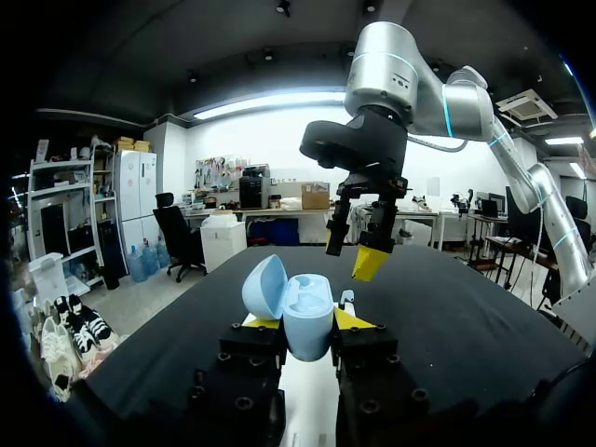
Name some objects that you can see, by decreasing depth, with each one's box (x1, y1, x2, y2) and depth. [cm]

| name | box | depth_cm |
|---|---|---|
| cardboard box | [302, 183, 330, 210] | 243.1 |
| white cabinet | [200, 222, 247, 273] | 207.5 |
| black office chair | [153, 193, 206, 282] | 203.4 |

